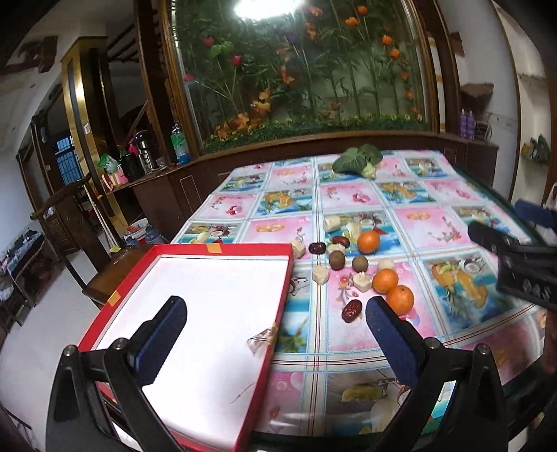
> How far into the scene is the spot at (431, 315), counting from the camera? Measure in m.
Roughly 0.187 metres from the viewpoint.
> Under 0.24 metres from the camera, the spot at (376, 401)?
Yes.
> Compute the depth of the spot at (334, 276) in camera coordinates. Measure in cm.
Roughly 27.8 centimetres from the viewpoint.
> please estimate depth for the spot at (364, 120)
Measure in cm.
It's about 122.9 centimetres away.
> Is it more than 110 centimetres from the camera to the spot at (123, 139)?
Yes.
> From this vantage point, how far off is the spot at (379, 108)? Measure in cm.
About 118.2 centimetres.
